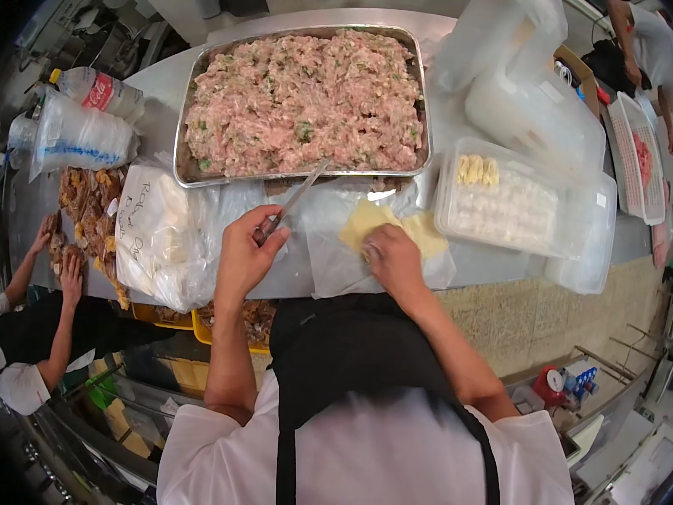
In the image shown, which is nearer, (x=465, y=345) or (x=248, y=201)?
(x=465, y=345)

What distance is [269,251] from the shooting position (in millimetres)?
309

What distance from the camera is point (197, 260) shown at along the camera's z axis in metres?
0.413

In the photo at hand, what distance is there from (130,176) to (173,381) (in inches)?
74.83

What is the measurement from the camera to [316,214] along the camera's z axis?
484 mm

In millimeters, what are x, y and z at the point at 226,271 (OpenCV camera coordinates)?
(-131, 23, 288)

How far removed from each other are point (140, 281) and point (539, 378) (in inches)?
84.93

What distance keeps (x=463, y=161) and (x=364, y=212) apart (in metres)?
0.207

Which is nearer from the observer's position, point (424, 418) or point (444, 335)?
point (424, 418)

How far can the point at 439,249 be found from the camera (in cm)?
48.7

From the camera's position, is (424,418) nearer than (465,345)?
Yes

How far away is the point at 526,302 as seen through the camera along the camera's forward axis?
144.7 cm

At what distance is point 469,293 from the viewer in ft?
4.737

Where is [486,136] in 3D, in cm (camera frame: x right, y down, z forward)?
(33.4, -26.3, 46.8)

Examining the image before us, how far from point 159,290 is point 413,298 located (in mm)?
484

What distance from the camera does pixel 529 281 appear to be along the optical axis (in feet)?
4.726

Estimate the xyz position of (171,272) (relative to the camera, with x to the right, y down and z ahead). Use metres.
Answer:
(-0.328, 0.040, 0.435)

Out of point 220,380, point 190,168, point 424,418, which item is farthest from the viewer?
point 190,168

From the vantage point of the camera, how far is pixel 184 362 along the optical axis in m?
1.586

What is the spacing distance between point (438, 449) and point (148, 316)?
70.03 inches

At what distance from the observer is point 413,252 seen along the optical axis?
365mm

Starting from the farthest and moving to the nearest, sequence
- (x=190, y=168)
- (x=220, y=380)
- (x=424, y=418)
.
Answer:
(x=190, y=168)
(x=220, y=380)
(x=424, y=418)

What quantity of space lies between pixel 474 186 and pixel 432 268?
0.178 meters
